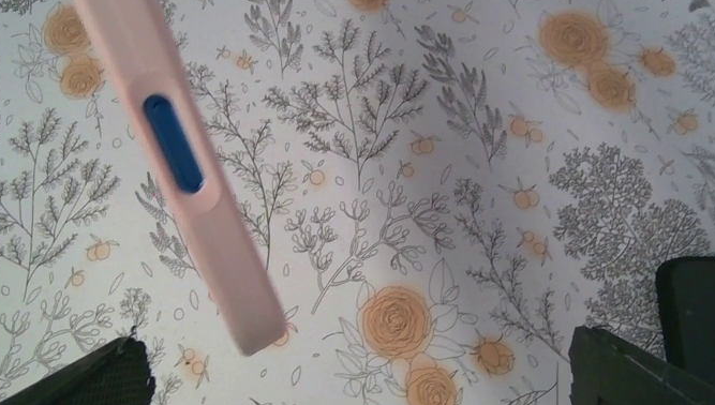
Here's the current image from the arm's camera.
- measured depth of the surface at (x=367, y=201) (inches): 10.9
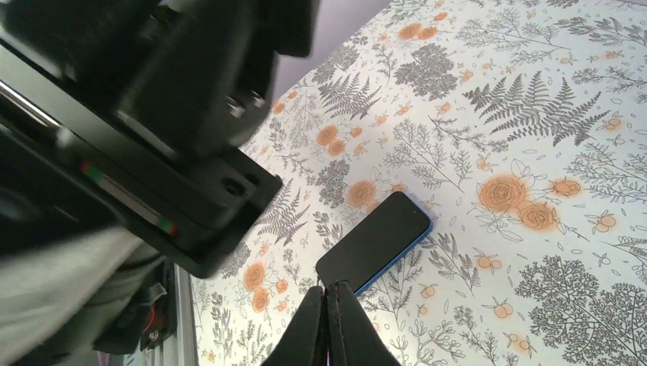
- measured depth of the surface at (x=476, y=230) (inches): 13.3
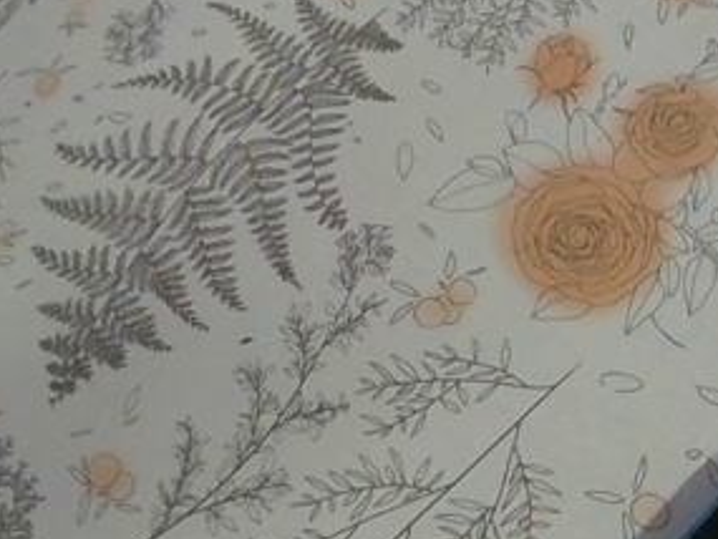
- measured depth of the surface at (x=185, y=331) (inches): 12.8
